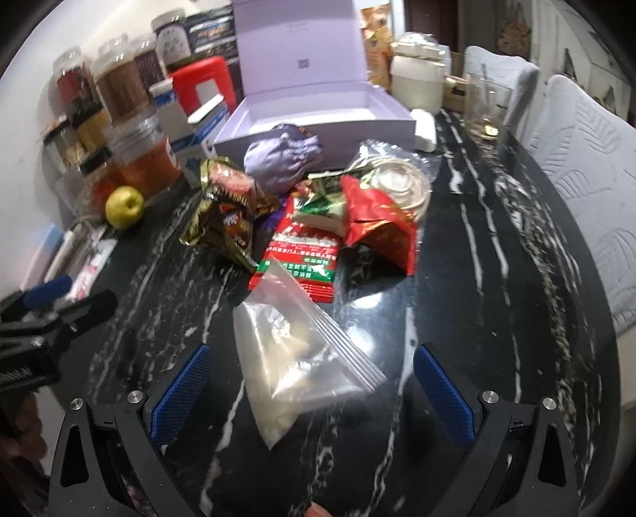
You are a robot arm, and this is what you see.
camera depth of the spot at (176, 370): 8.1 cm
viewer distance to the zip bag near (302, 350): 10.6 cm
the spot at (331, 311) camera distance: 15.9 cm
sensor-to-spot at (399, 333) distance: 14.4 cm
